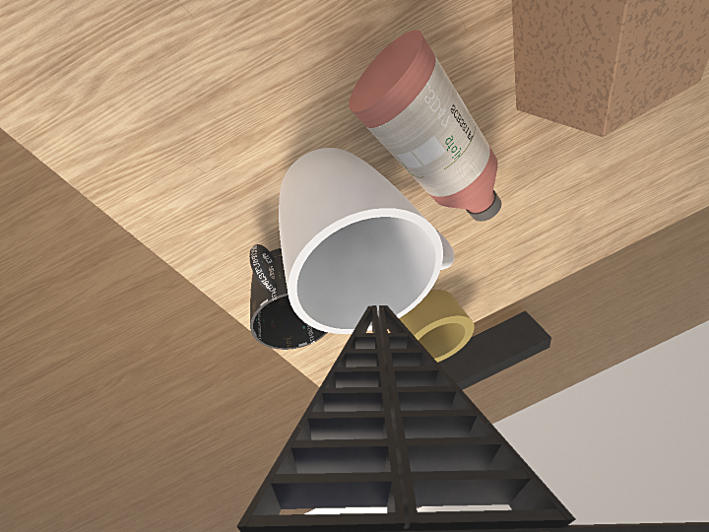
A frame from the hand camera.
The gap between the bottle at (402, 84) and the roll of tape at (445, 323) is 12.5 centimetres.
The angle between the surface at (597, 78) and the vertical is 0 degrees.
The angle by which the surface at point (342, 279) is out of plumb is 2 degrees.
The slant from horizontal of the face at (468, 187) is 13 degrees.
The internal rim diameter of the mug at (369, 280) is 8.8 centimetres.
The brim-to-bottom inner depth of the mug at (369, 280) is 11.3 centimetres.
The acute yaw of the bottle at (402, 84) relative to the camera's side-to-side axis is 45 degrees.
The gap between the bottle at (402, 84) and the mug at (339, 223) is 1.6 centimetres.
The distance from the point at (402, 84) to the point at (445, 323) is 27.7 centimetres.
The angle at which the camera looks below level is 47 degrees.
